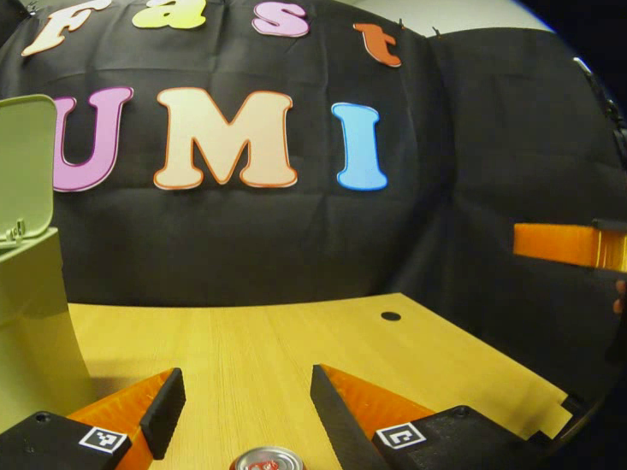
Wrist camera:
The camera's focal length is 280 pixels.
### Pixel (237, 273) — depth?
65.0 cm

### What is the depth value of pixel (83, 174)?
45.3 cm

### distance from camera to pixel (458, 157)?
76.7 cm

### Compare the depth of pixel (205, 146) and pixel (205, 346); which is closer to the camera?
pixel (205, 346)

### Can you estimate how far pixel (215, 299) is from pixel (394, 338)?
44.8 cm

